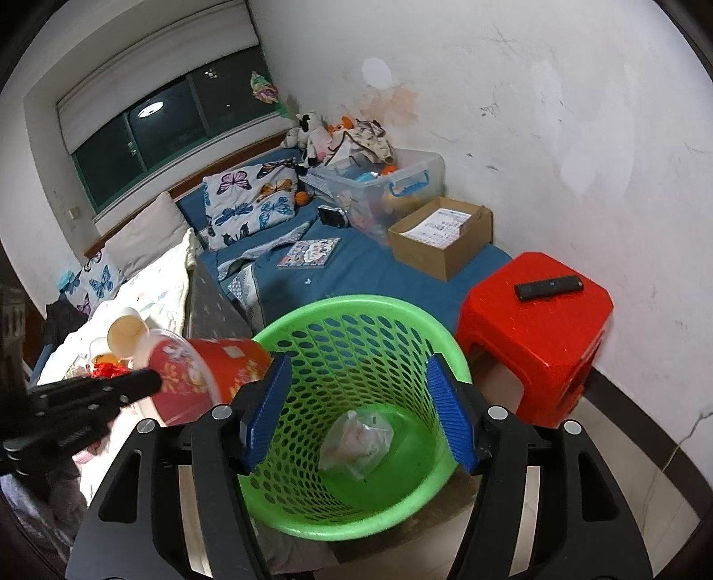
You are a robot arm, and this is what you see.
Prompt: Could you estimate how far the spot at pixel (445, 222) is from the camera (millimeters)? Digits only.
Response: 817

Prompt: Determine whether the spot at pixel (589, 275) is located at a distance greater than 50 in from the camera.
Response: No.

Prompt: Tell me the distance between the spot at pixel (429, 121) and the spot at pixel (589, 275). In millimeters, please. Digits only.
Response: 672

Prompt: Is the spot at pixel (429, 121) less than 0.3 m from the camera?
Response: No.

